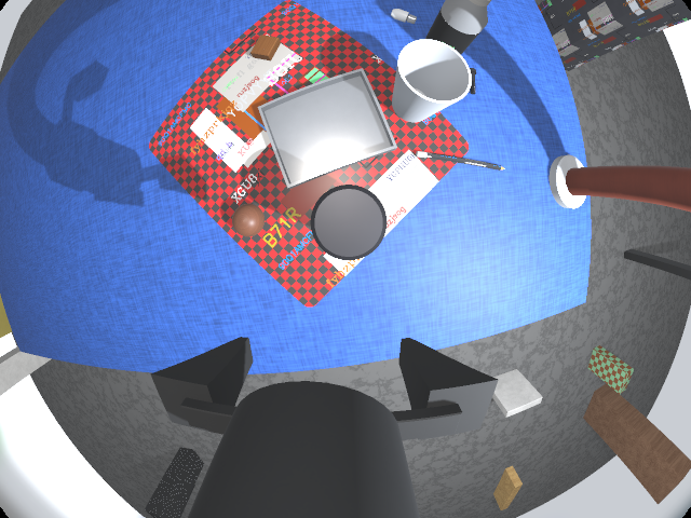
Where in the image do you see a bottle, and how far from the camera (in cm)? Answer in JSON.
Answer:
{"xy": [459, 23], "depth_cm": 19.5}

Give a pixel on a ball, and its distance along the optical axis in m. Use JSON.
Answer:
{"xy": [248, 220], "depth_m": 0.300}

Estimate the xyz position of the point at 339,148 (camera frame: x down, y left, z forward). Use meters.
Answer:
(-0.142, 0.008, 0.319)

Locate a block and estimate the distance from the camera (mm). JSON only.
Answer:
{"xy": [266, 48], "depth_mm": 272}

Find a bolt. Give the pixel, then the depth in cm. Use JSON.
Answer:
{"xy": [473, 84], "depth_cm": 29.0}

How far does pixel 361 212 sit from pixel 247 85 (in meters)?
0.267

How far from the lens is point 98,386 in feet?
4.269

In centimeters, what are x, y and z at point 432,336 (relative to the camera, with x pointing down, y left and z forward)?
(11.8, -13.3, 37.9)

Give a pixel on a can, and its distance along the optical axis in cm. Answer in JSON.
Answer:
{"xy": [348, 222], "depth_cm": 22.1}

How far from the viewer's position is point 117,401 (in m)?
1.322

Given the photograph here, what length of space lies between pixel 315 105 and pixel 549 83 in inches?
15.95

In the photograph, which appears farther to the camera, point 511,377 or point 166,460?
point 166,460

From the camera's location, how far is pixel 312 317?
0.371m

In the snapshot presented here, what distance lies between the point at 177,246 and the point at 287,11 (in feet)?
1.328

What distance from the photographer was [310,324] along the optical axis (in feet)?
1.224

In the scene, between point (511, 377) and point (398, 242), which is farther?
point (511, 377)

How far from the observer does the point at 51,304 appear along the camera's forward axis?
37.7 centimetres

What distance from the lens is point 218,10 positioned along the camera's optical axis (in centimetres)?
26.4

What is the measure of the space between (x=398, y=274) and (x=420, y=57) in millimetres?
279

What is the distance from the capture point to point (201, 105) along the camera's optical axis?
0.304m

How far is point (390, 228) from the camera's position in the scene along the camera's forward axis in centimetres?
34.4

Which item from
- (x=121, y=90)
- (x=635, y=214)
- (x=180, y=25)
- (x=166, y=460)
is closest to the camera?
(x=180, y=25)

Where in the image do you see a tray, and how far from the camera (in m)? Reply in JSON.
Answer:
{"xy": [326, 127], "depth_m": 0.313}
